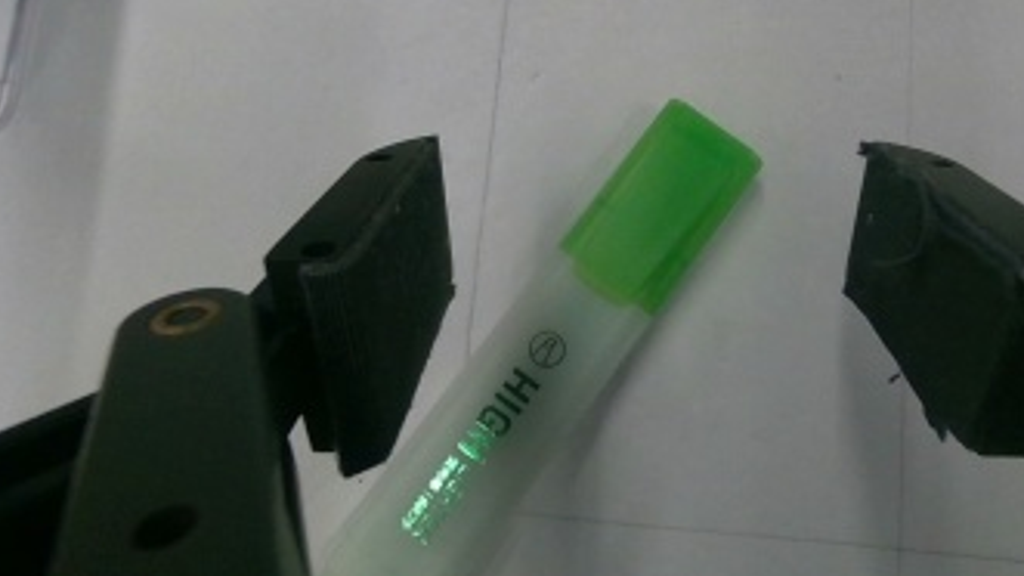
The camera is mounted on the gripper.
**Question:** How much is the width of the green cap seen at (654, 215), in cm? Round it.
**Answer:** 2 cm

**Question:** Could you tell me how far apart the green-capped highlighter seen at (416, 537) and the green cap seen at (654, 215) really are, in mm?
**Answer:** 77 mm

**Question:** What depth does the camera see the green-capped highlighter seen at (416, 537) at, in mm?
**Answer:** 127 mm

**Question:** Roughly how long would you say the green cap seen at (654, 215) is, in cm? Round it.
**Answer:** 4 cm

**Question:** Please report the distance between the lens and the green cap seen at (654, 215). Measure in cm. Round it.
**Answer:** 13 cm

